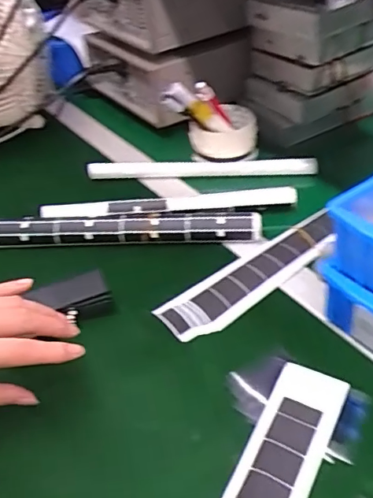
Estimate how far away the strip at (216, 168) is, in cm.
65.6
